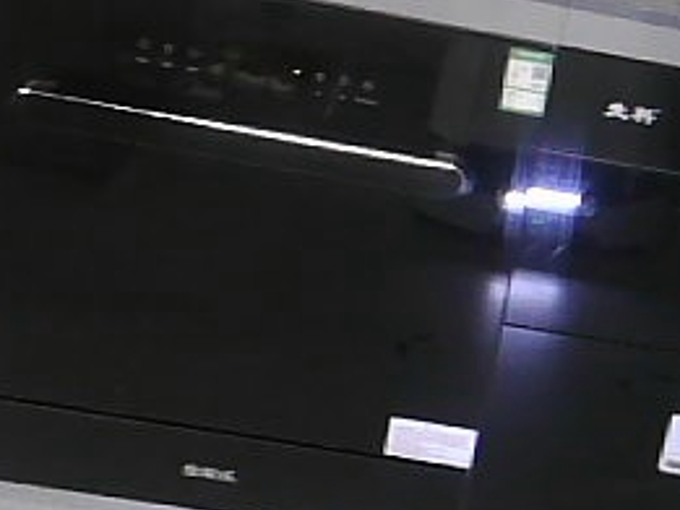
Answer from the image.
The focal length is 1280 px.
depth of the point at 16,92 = 1.33 meters
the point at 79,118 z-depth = 1.33 meters
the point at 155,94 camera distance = 1.33 meters
